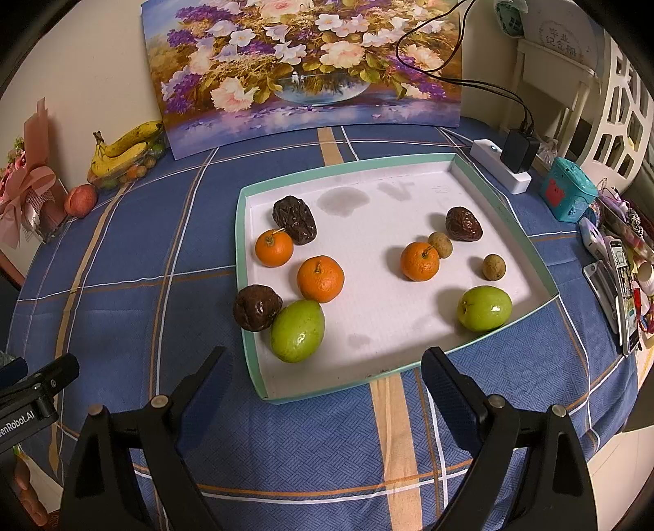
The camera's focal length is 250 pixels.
In a photo editor, should I drag the brown round fruit at (493, 266) left or right to bring it horizontally closer to the flower painting? left
If the brown round fruit at (493, 266) and the flower painting swapped places, which way would the flower painting have to move across the image, right or left? right
Is the power strip closer to the right or left edge of the photo? right
If the photo were rotated 90 degrees clockwise, would the power strip appear below or above the green fruit at (298, 327)? below
If the camera focused exactly on the brown round fruit at (493, 266), would the power strip be blurred because it lies behind the focus or in front of the focus? behind the focus
